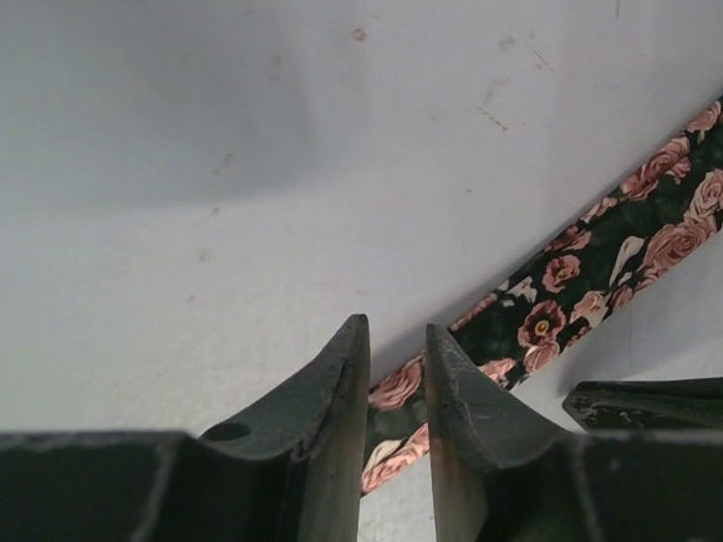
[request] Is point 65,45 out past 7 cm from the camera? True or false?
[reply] True.
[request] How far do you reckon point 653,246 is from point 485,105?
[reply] ~10 cm.
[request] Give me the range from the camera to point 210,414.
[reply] ~20 cm.
